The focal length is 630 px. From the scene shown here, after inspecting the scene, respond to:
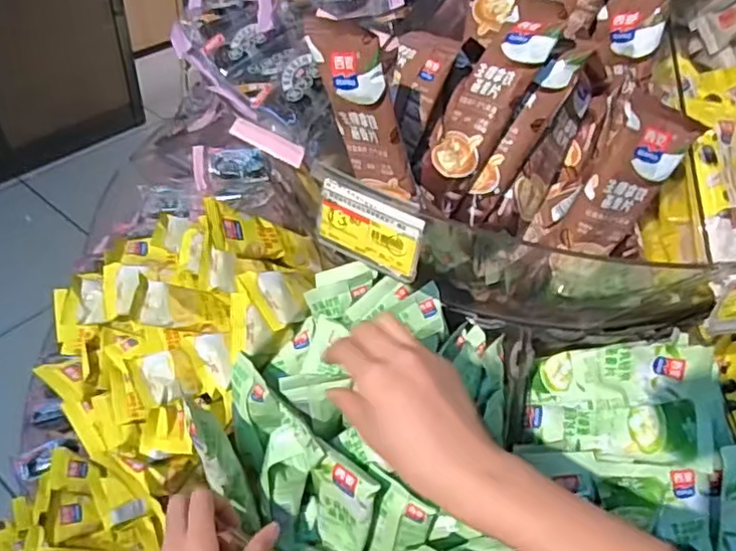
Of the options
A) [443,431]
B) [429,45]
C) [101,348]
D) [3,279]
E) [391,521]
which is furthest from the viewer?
[3,279]

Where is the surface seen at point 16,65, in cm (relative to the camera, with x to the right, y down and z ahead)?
(-122.9, -73.3, 222.0)

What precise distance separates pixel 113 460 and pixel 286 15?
380 mm

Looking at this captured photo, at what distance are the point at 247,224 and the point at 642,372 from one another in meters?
0.377

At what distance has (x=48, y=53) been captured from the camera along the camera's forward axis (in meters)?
2.288

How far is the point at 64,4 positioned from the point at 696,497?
248.8 centimetres

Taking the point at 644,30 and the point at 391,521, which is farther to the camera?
the point at 391,521

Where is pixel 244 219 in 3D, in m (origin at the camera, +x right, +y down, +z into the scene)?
(-0.120, -0.054, 0.619)

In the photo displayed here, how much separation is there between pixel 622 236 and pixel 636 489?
19.6 cm

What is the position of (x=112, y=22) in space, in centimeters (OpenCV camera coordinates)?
(-97.8, -96.7, 242.8)

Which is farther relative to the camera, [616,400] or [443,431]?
[616,400]

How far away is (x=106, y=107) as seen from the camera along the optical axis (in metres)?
2.556

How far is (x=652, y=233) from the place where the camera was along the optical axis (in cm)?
47.3

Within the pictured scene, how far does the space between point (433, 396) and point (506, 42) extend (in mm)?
231

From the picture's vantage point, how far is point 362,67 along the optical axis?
14.65 inches

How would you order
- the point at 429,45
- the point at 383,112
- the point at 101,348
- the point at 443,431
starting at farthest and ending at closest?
the point at 101,348 > the point at 429,45 > the point at 383,112 > the point at 443,431

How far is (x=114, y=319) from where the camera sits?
596 millimetres

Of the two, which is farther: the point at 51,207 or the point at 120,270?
the point at 51,207

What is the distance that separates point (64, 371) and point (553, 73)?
0.493 metres

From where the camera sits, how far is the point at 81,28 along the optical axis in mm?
2351

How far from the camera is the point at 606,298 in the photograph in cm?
53.5

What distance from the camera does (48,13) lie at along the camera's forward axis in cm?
223.2

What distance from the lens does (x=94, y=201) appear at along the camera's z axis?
8.276 ft
